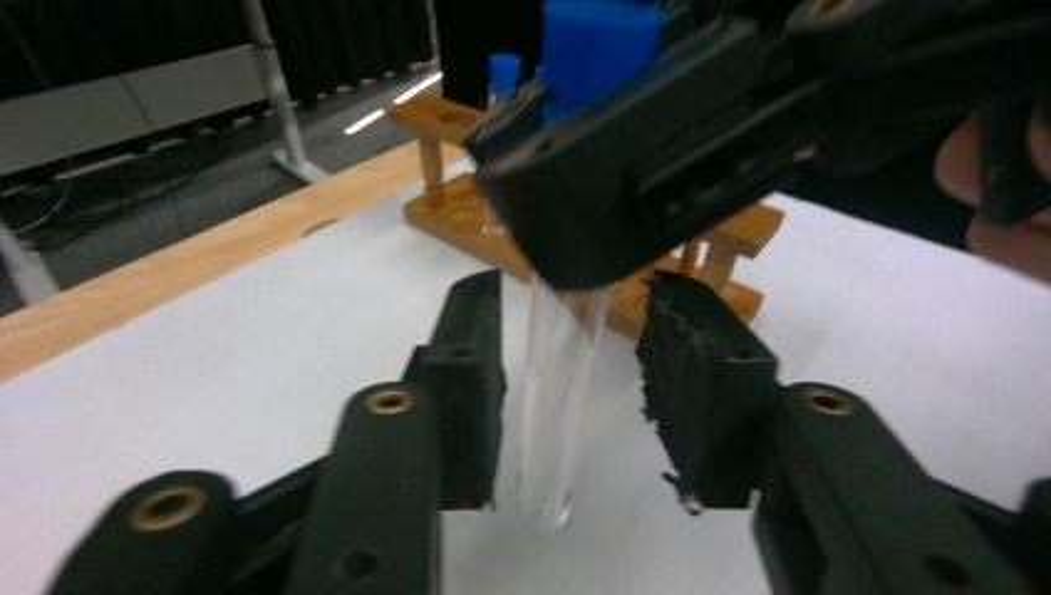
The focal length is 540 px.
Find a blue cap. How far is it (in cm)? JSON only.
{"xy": [601, 33], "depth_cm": 7.6}
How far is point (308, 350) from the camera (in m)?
0.299
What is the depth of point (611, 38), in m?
0.076
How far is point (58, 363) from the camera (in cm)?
29.1
